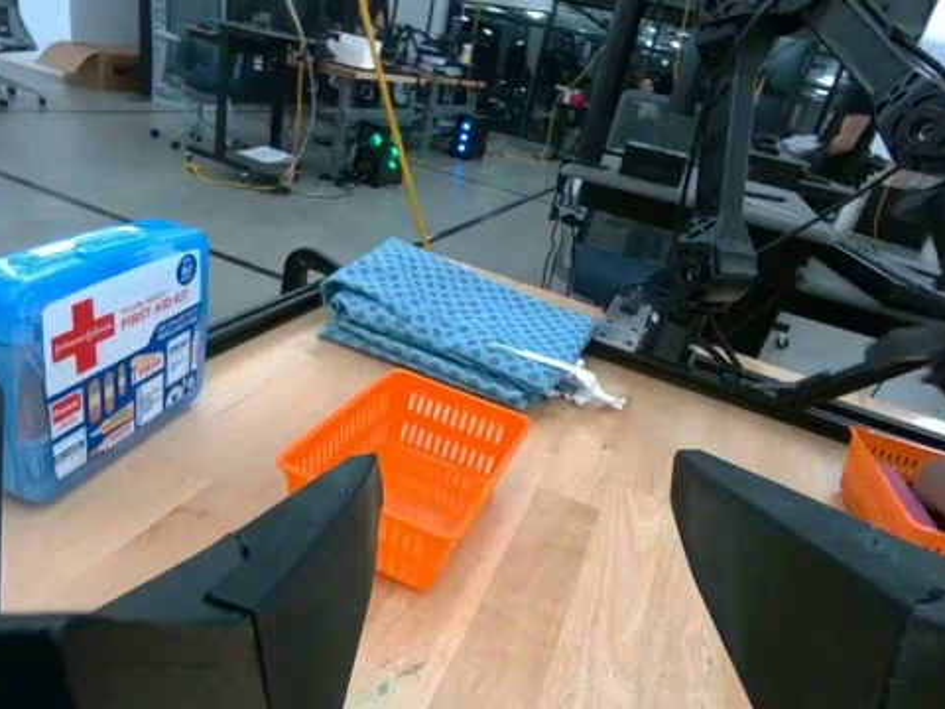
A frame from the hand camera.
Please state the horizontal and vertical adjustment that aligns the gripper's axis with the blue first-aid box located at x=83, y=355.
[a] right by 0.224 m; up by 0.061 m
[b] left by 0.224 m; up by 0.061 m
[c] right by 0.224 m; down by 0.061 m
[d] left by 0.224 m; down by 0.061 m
[d]
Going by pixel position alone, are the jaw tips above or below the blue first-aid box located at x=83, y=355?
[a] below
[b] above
[a]
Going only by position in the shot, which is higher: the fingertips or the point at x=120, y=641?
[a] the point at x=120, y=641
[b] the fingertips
[b]
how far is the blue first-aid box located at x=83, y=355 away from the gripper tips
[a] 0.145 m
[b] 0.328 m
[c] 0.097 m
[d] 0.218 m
[b]
